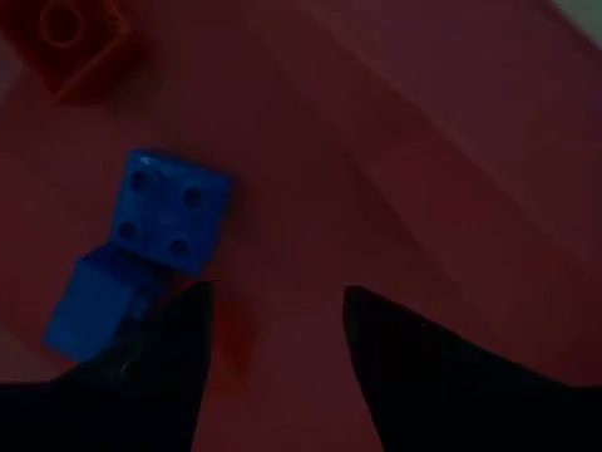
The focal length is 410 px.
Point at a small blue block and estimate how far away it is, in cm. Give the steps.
Location: (174, 193)
Opposite edges: (118, 198), (218, 226)
Apparent size = √((218 − 118)² + (226 − 198)²) = 104 px
Actual size ≈ 3.2 cm
Distance from the camera = focal length × actual size ÷ apparent size = 410 × 3.2 ÷ 104 = 12.6 cm
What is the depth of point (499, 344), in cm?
14.5
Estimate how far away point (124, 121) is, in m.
0.142
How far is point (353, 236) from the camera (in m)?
0.142
